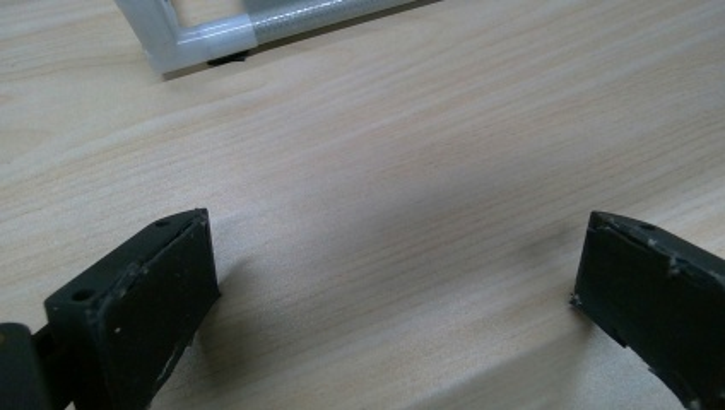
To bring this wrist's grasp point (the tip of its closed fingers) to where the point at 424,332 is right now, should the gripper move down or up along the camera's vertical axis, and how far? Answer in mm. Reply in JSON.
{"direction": "down", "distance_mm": 26}

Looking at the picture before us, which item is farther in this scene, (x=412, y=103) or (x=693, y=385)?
(x=412, y=103)

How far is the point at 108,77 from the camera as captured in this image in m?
0.13

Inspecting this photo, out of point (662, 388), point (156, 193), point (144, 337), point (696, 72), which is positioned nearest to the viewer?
point (144, 337)

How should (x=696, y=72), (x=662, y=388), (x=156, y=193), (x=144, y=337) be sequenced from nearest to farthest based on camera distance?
(x=144, y=337)
(x=662, y=388)
(x=156, y=193)
(x=696, y=72)

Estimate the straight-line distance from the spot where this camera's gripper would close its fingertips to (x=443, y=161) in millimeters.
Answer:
26

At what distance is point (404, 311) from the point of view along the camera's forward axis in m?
0.10

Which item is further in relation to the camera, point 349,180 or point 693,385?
point 349,180

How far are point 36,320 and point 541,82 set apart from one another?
167mm

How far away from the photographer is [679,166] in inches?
4.59

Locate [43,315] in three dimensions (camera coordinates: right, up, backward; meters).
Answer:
(-0.081, -0.028, -0.094)

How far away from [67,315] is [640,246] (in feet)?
0.32

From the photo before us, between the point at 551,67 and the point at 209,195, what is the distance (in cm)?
12.7

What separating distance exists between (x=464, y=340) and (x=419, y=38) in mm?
109

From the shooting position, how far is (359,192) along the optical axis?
0.364 ft

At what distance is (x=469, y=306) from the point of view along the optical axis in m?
0.10

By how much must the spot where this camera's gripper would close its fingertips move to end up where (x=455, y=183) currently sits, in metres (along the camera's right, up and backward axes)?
(0.018, 0.013, 0.000)

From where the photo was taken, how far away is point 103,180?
11.2 centimetres

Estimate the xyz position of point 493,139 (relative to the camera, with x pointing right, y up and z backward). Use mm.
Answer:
(43, 21, -120)

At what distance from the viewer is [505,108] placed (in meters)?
0.13

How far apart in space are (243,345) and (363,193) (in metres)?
0.05

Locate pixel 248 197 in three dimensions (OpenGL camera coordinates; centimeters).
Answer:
(-3.3, 0.2, -11.0)

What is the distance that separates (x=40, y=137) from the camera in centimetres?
11.8

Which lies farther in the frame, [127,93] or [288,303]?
[127,93]

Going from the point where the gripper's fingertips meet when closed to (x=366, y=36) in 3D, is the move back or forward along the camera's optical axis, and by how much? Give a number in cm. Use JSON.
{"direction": "forward", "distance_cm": 2.8}

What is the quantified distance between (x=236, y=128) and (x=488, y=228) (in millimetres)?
84

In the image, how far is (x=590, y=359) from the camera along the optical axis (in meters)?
0.09
